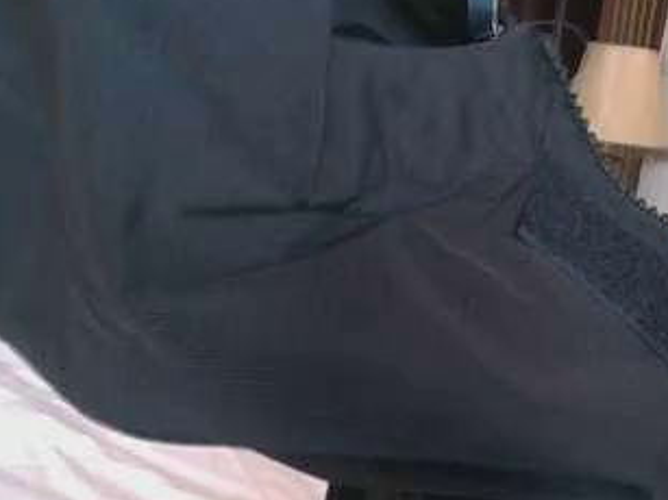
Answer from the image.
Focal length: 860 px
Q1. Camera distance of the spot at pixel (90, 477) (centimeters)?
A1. Roughly 99.4 cm.

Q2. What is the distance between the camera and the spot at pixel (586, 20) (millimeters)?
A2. Around 3853 mm.

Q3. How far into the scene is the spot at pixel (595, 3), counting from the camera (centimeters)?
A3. It's about 383.9 cm away.

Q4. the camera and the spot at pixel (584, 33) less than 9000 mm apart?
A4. yes

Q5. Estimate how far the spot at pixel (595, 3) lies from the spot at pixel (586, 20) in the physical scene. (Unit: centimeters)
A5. 8.2 cm or so.

